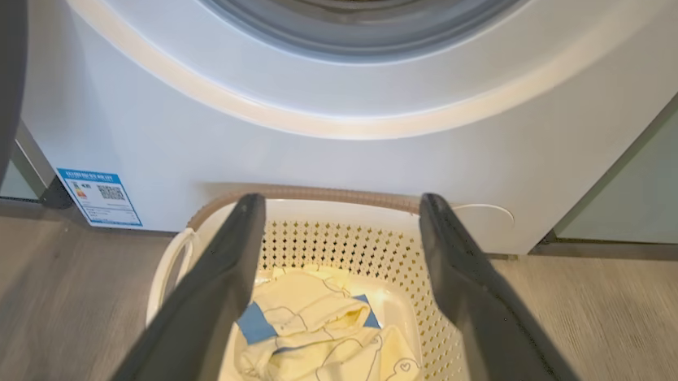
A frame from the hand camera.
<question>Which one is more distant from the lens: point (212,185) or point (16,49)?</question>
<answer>Point (212,185) is the more distant one.</answer>
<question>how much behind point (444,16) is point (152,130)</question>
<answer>It's 8.5 cm farther away.</answer>
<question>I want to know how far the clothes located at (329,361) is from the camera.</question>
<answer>41.9 cm or so.</answer>
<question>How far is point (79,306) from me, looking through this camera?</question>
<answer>It's roughly 50.4 cm from the lens.</answer>
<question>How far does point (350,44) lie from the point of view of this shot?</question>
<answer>Estimated at 32.8 cm.</answer>
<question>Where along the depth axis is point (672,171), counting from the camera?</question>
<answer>It's roughly 42.0 cm from the lens.</answer>
